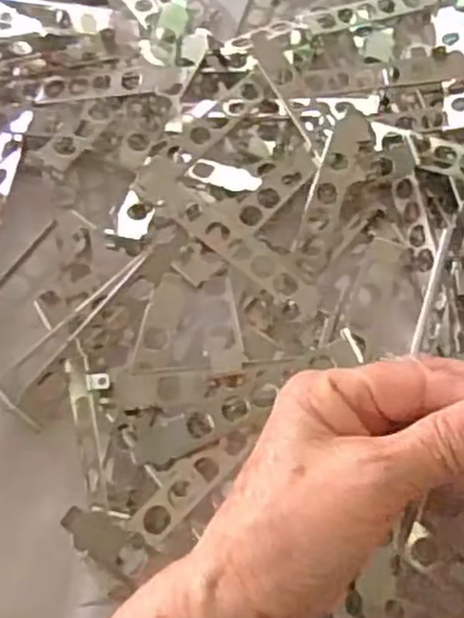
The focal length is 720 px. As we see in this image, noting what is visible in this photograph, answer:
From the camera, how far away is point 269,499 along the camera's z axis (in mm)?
266

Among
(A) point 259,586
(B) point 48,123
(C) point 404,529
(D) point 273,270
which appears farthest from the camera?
(B) point 48,123

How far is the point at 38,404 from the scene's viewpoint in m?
0.370

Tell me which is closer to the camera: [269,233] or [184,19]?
[269,233]

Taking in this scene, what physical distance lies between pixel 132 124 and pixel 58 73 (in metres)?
0.060

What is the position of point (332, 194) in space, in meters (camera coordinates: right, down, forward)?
(0.057, -0.065, 0.401)

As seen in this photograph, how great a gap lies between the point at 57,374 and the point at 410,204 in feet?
0.718

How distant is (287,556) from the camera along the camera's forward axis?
0.259 metres

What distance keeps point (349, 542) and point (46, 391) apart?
180 mm

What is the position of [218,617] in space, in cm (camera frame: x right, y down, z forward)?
(-0.4, 10.8, 26.3)

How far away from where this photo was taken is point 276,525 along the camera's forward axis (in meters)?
0.261

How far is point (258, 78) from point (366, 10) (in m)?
0.100

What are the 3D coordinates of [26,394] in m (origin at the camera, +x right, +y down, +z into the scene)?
(-0.102, 0.042, 0.372)

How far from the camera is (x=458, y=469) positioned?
268mm

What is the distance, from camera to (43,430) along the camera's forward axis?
0.367 m

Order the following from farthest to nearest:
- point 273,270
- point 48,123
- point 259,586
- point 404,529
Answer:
point 48,123 > point 273,270 > point 404,529 > point 259,586

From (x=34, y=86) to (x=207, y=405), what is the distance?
0.228 metres

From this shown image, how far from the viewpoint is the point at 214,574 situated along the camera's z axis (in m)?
0.266

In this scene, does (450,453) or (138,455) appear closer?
(450,453)

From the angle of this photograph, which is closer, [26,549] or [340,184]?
[26,549]

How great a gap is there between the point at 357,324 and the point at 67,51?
245 millimetres

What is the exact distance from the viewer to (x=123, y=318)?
38.5cm

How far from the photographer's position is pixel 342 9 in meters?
0.468
